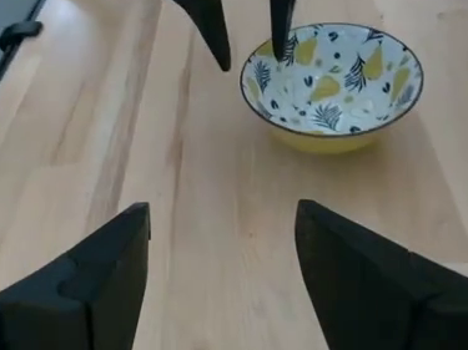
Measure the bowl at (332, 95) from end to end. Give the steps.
Physical span ≈ 11.8 cm
Endpoints: (241, 88), (421, 88)
Span in the image = 421 - 241 = 180 px
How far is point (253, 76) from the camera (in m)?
0.314
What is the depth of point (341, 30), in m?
0.314
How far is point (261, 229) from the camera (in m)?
0.280
